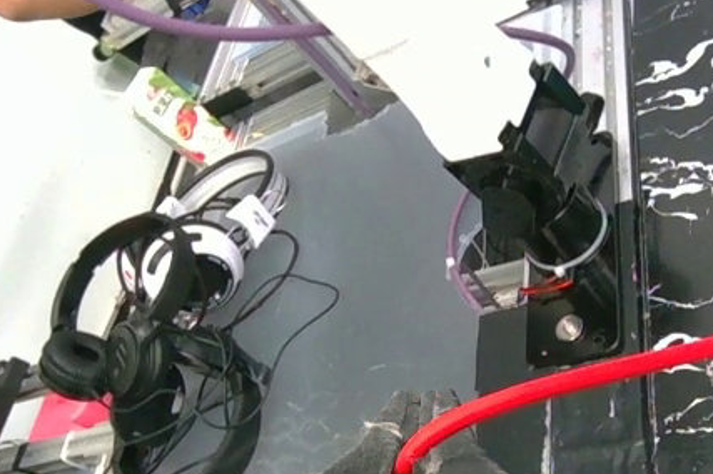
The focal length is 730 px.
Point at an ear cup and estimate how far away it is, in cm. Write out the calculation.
Pixel: (70, 356)
Opposite edges: (40, 356), (104, 372)
Span in the image = √((104 - 40)² + (372 - 356)²) = 66 px
Physical span ≈ 5.7 cm
Depth = focal length × physical span / span in the image = 730 × 5.7 / 66 = 63.0 cm
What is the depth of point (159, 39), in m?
1.26
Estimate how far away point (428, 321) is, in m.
0.59
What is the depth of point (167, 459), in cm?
67.6
